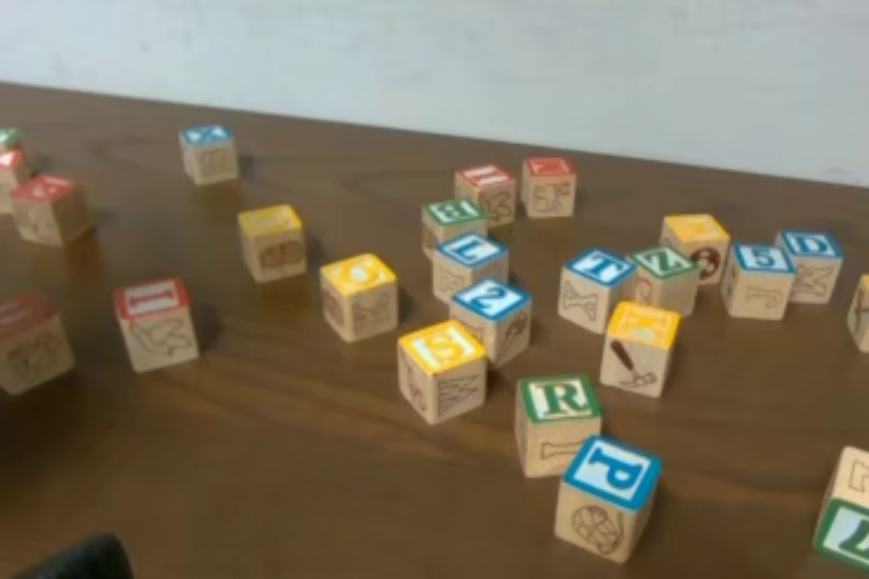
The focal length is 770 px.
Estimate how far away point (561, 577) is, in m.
0.278
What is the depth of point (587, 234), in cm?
49.6
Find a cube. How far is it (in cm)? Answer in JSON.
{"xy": [608, 481], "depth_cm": 27.7}
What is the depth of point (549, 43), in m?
0.567
